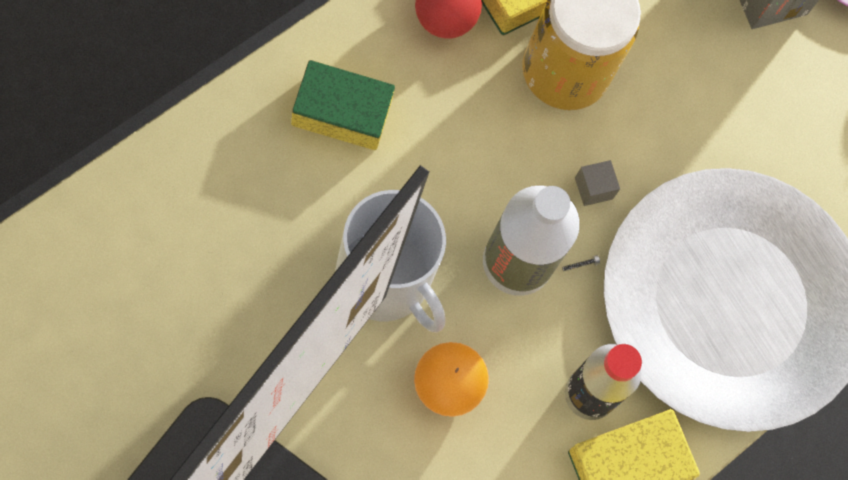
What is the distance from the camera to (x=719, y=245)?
1480 mm

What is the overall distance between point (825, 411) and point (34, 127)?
1.223m

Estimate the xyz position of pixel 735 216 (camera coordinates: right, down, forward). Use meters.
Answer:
(0.299, -0.023, 1.487)

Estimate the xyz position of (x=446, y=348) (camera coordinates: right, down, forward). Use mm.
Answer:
(20, 96, 1365)

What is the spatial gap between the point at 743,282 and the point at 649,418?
0.175 meters

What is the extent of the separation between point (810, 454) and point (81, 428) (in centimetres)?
128.7

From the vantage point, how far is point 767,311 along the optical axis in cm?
146.5

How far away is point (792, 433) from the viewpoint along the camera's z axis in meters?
2.299

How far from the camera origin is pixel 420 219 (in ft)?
4.525

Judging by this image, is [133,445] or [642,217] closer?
[133,445]

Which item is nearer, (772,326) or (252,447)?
(252,447)

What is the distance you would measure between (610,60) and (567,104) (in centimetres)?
10.0

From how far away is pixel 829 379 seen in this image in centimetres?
143.6

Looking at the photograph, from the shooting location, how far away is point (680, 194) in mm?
1476

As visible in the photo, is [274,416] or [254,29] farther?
[254,29]

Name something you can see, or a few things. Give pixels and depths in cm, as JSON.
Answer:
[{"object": "sponge", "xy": [342, 105], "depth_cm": 144.1}, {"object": "jar", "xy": [579, 50], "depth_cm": 138.8}]

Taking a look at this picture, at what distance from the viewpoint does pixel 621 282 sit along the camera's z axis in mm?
1443

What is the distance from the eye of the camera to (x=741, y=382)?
1.438 meters
